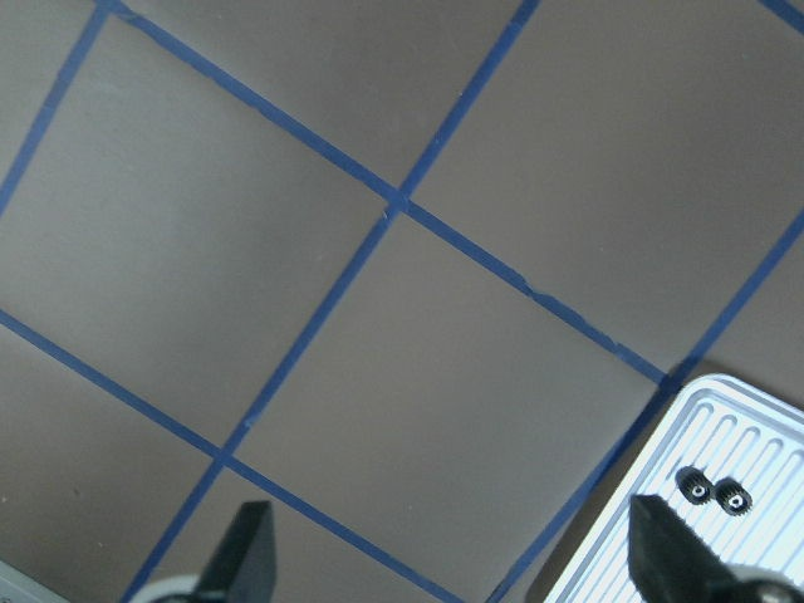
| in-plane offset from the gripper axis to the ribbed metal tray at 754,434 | 8.7 in right, 2.2 in down |
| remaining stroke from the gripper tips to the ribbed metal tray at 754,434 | 8.9 in |
